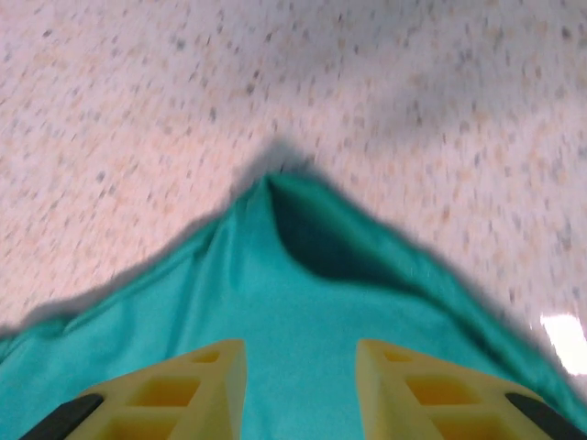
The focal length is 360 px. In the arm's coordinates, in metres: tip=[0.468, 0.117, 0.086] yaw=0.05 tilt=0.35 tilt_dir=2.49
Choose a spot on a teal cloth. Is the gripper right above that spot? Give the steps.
Teal cloth: pixel (303, 276)
Where the gripper would land: (341, 267)
Offset right in the picture ≈ -0.017 m
Offset up in the picture ≈ -0.006 m
Picture right, in the arm's axes = (cos(yaw), sin(yaw)) = (cos(0.05), sin(0.05)) = (0.999, 0.050)
Picture up, in the arm's axes = (-sin(yaw), cos(yaw)) = (-0.050, 0.999)
Move = offset right · picture right + offset up · picture up = -0.017 · (0.999, 0.050) + (-0.006) · (-0.050, 0.999) = (-0.017, -0.007) m
Goal = tip + move = (0.468, 0.117) + (-0.017, -0.007) = (0.451, 0.110) m
Length of the move = √((-0.017)² + (-0.007)²) = 0.018 m
Lined up (within 0.02 m)? 0.018 < 0.02, so yes
